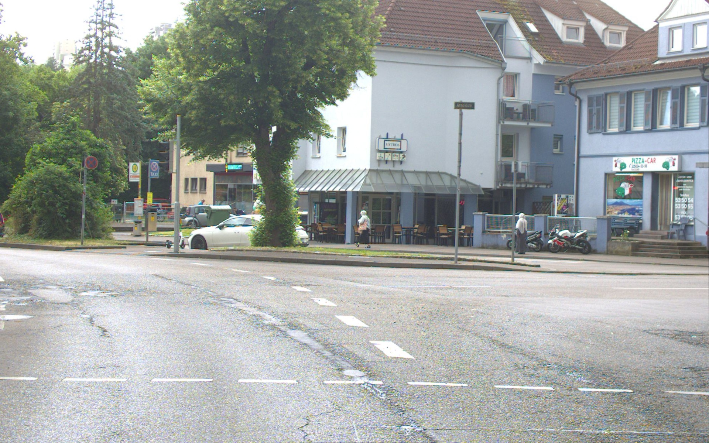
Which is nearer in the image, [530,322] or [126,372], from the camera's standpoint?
[126,372]

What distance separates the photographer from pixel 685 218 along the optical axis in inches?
1951

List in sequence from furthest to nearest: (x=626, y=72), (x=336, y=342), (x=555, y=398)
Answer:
(x=626, y=72), (x=336, y=342), (x=555, y=398)

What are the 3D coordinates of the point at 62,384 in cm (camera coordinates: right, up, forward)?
(-234, -134, 1024)

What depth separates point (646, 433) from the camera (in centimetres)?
870

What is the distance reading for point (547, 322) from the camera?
1721 centimetres

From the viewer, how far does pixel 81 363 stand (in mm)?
11592

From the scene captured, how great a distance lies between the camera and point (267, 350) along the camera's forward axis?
1287 cm

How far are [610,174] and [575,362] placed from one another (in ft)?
138

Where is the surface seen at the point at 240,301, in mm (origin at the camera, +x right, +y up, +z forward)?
(-1657, -1254, 18852)

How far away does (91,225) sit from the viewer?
4423cm

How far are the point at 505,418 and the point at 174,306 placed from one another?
30.8 ft

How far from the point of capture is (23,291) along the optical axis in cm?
2045

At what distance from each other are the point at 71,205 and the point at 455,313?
90.7ft

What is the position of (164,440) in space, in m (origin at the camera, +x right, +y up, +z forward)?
(-1.17, -1.38, 7.87)

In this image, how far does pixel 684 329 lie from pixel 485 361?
570 centimetres

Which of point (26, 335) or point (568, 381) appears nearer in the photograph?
point (568, 381)

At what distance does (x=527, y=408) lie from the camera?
9468 millimetres

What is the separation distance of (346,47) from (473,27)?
72.5 ft

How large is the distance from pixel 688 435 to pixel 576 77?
1870 inches

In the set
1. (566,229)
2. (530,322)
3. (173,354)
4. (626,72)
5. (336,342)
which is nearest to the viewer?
(173,354)

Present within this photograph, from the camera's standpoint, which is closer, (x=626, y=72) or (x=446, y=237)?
(x=626, y=72)

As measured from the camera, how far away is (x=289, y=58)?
3706 cm
